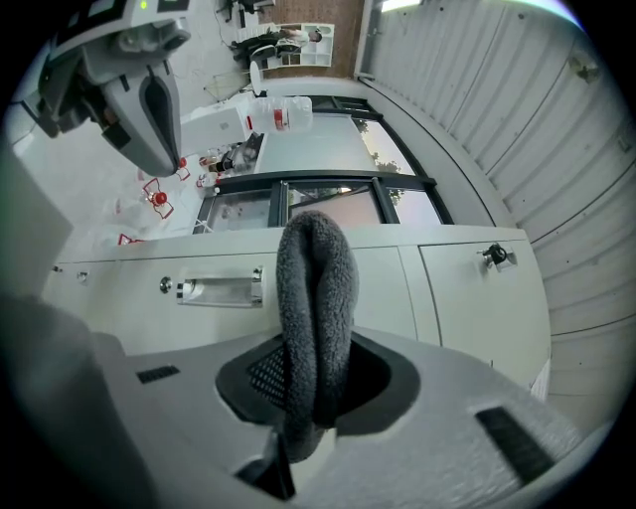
Which is closest to the camera between the point at column 442, row 304 and the dark grey fluffy cloth @ column 316, row 282?
The point at column 442, row 304 and the dark grey fluffy cloth @ column 316, row 282 differ in depth, and the closer of them is the dark grey fluffy cloth @ column 316, row 282.
What's the camera depth reading for the point @ column 221, row 289?
The estimated depth of the point @ column 221, row 289 from the camera is 5.4 in.
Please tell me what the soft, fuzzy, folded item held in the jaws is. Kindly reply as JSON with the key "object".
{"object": "grey cloth"}
What's the distance to the point at column 261, row 339 from the camera position?
From the look of it, the point at column 261, row 339 is 3.0 in from the camera.
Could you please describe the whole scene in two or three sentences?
A gripper holds a folded grey fluffy cloth in front of a white cabinet with a handle and a lock. Beyond it are dark-framed windows, a ribbed white wall and a cluttered area with red items, all seen sideways through a fisheye lens. Another grey robotic gripper is visible at the upper left.
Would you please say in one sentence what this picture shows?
It shows a fisheye view of a robotic gripper holding a folded grey cloth in a room with white cabinets and dark-framed windows.
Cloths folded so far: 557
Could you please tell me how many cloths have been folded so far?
557 cloths
